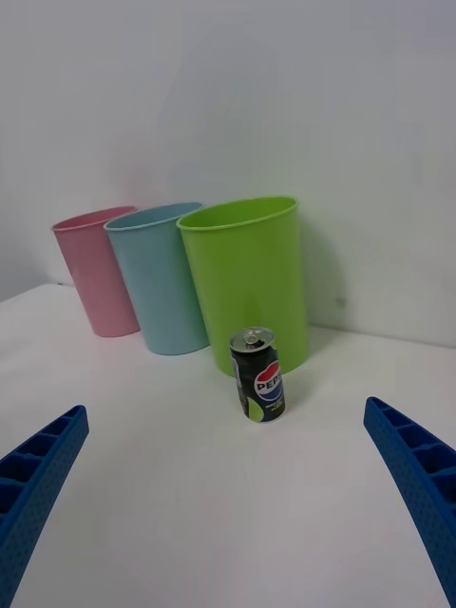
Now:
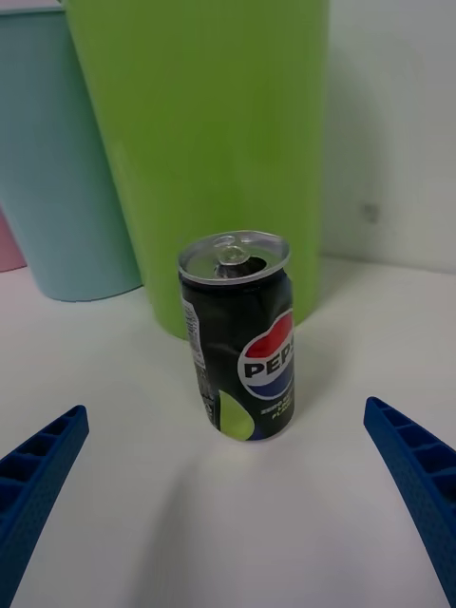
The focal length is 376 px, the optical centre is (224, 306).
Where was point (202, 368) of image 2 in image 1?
[240, 387]
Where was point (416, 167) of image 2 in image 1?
[361, 279]
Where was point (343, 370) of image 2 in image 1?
[313, 391]
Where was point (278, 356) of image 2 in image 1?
[271, 381]
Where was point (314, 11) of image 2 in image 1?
[287, 231]
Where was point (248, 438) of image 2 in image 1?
[261, 420]
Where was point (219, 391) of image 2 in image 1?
[248, 398]
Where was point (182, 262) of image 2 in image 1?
[231, 341]
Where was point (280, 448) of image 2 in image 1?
[276, 425]
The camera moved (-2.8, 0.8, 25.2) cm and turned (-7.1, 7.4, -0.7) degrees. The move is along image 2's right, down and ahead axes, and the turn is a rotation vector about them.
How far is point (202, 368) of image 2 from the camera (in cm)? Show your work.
Same point in image 1: (240, 387)
Lens distortion: small
Without the rotation = (240, 387) rotated by (7.1, -7.4, 0.7) degrees = (191, 339)
Disparity in y = 339 - 368 = -29 px
Pixels from centre = 339 - 306 = 33 px
Depth = (focal length * move down - pixels from centre * move ahead) / disparity = (376 * 0.8 - 33 * 25.2) / (-29) = (300.8 - 831.6) / (-29) = -530.8 / (-29) = 18.3 cm
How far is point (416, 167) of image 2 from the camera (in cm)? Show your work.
Same point in image 1: (361, 279)
Lens distortion: small
Without the rotation = (361, 279) rotated by (7.1, -7.4, 0.7) degrees = (310, 235)
Disparity in x = 310 - 416 = -106 px
Pixels from centre = 310 - 224 = 86 px
Depth = (focal length * move right - pixels from centre * move ahead) / disparity = (376 * (-2.8) - 86 * 25.2) / (-106) = (-1052.8 - 2167.2) / (-106) = -3220 / (-106) = 30.4 cm
